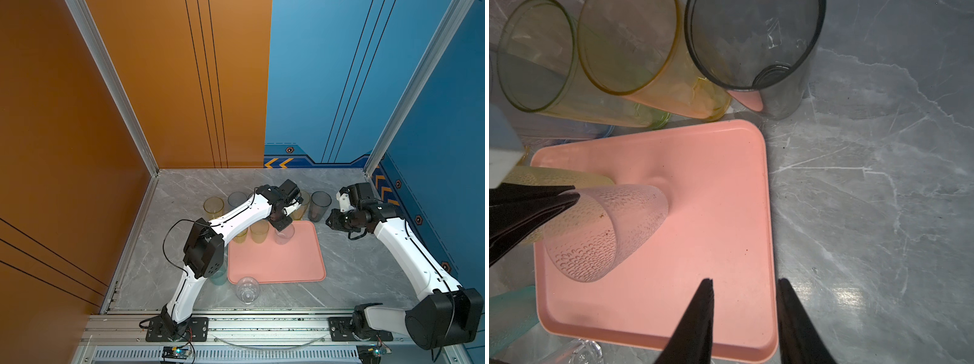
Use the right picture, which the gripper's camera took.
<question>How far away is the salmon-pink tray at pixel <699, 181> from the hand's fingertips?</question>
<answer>About 7.8 in.</answer>
